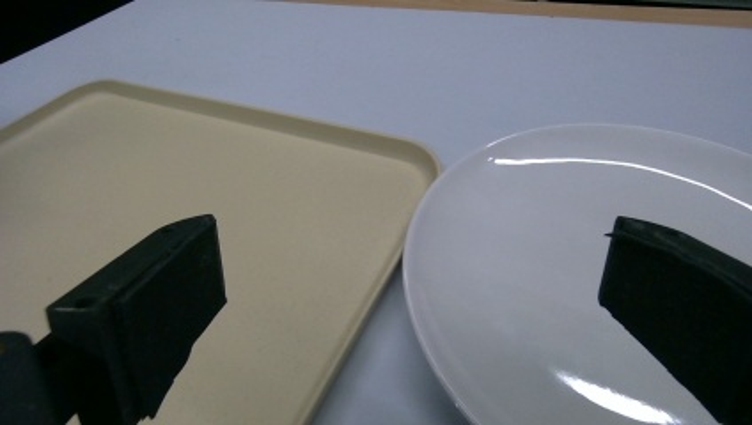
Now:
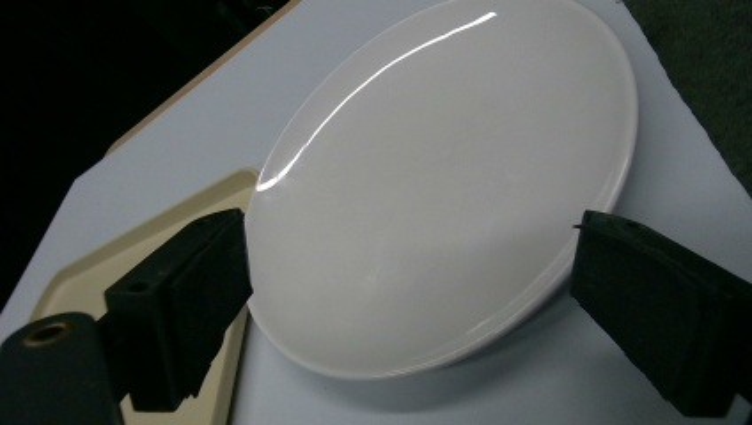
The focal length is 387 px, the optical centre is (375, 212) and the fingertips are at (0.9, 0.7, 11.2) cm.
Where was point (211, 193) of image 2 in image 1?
[359, 139]
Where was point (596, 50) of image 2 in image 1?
out of view
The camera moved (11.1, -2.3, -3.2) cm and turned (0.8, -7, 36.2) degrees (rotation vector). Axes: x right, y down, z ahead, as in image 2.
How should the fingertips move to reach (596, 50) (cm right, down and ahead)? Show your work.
Same point in image 1: out of view, so can't triangulate
Depth: about 14.8 cm
Right of the camera: about 8.6 cm
Down from the camera: about -6.3 cm
From the fingertips = (right, down, depth) - fingertips = (8.6, -6.3, 14.8) - (0.9, 0.7, 11.2) = (7.7, -7.0, 3.6) cm
Between the fingers? no
